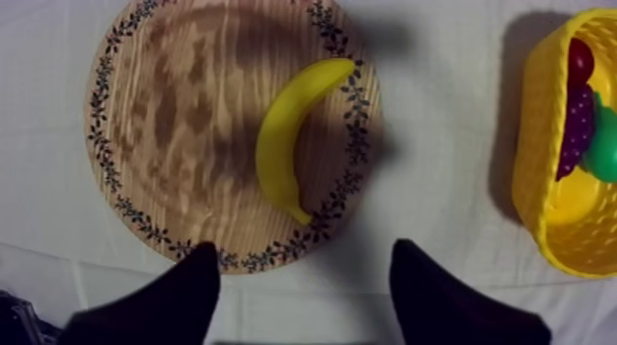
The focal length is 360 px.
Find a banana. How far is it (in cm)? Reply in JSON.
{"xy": [324, 74], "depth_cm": 27.5}
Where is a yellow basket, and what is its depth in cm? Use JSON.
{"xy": [577, 239], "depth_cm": 28.7}
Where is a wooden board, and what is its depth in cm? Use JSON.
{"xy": [197, 59], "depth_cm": 31.2}
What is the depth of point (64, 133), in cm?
33.9
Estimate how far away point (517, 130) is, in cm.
30.8
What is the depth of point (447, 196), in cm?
32.5
